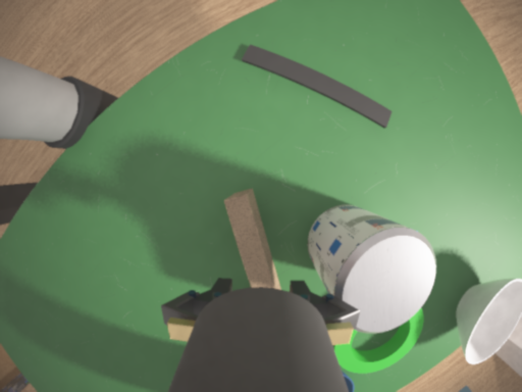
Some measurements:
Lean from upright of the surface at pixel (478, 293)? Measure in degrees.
28°
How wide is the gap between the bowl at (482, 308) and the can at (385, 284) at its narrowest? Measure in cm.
15.0 cm
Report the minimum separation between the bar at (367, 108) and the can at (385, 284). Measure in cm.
8.6 cm
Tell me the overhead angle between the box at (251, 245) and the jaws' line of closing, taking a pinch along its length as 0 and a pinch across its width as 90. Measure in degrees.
73°
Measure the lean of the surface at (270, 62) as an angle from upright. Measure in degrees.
89°
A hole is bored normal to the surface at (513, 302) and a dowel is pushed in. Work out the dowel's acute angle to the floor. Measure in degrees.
22°
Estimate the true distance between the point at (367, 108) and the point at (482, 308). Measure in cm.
26.4 cm
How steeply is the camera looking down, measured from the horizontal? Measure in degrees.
84°
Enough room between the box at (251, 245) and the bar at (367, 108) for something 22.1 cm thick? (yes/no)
No
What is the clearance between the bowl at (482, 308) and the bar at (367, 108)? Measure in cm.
23.5 cm
